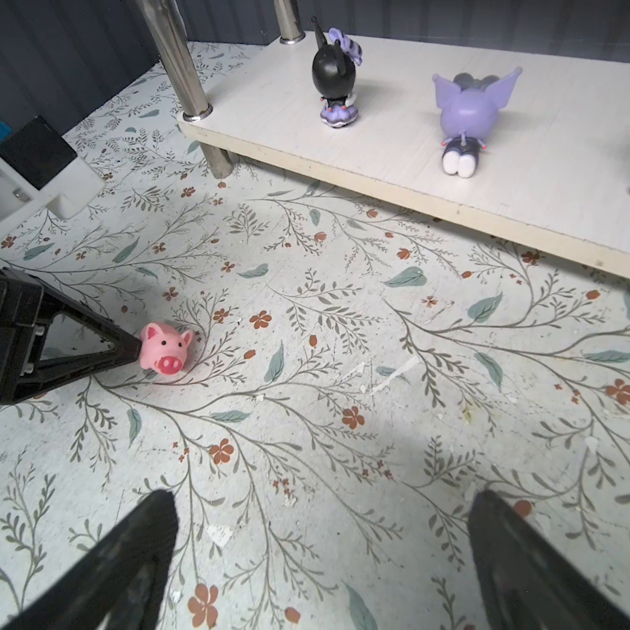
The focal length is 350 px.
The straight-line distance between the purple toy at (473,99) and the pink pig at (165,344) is 0.255 m.
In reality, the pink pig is 0.032 m wide.
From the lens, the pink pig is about 0.249 m away.
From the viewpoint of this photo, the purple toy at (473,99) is 0.225 m away.
